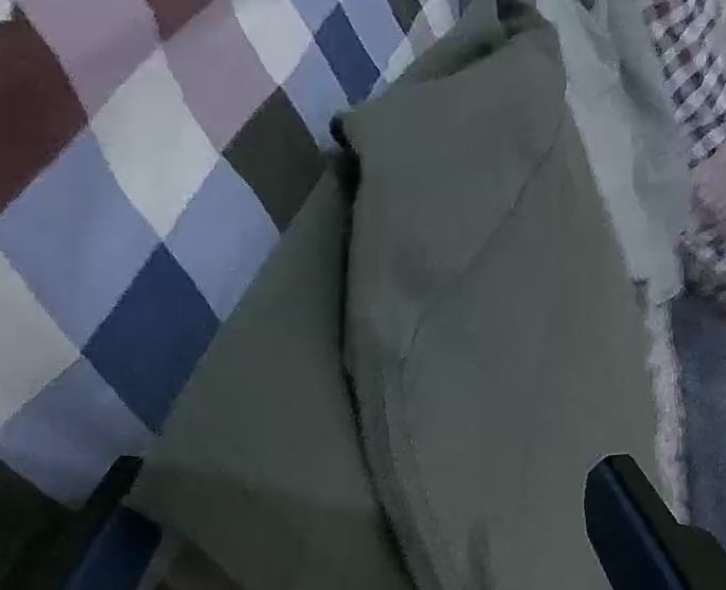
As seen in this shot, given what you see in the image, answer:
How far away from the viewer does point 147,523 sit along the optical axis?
101 mm

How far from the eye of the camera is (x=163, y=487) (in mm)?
103

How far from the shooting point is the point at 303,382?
0.13 meters

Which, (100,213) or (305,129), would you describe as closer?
(100,213)

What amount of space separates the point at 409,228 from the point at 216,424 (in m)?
0.07

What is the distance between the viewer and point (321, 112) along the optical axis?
15.2cm

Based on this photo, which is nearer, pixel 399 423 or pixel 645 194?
pixel 399 423

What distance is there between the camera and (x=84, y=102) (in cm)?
9.5

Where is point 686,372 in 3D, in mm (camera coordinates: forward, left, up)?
(1157, -626, -151)

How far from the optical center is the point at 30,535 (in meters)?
0.09

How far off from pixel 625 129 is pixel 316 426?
0.68m

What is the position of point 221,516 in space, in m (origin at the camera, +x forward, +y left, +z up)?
(0.114, 0.026, -0.041)

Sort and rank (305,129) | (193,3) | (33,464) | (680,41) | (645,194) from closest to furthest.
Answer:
(33,464) → (193,3) → (305,129) → (645,194) → (680,41)

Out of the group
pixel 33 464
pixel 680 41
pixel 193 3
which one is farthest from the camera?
pixel 680 41

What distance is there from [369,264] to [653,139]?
2.358 ft

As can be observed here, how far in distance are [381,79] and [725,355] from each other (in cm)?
126.6

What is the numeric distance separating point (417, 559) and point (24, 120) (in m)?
0.13

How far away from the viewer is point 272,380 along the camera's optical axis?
0.415 feet

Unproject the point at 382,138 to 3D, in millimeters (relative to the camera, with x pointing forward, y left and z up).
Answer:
(156, -5, 38)

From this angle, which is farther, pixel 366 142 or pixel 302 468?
pixel 366 142

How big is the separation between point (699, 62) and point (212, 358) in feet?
3.31

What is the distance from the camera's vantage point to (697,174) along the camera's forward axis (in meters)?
1.00

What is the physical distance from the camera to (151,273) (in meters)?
0.11
